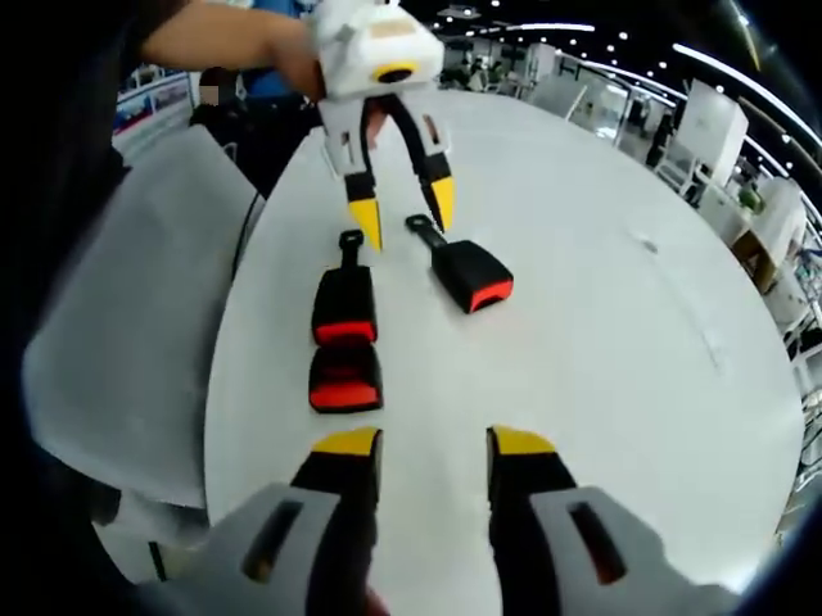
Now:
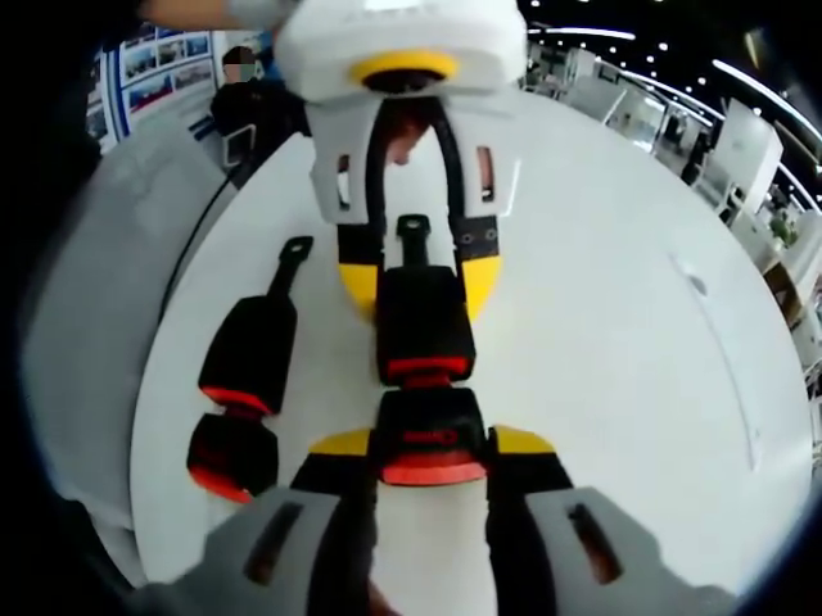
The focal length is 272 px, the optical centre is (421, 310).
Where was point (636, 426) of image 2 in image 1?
[611, 333]
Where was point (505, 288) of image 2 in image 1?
[507, 255]
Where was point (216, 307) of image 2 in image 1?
[290, 286]
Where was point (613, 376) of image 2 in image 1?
[588, 303]
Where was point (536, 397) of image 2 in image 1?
[540, 315]
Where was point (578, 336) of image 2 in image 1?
[560, 281]
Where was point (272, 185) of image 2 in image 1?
[301, 193]
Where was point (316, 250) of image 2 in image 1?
[368, 239]
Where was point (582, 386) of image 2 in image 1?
[568, 309]
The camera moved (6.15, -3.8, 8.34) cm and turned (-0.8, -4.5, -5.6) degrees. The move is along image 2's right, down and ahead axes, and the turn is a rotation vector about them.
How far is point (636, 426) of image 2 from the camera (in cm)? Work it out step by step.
In image 1: (611, 333)
Lens distortion: too large to triangulate
Estimated depth ≈ 12.7 cm
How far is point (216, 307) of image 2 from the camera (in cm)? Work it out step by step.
In image 1: (290, 286)
Lens distortion: too large to triangulate
Estimated depth ≈ 18.1 cm
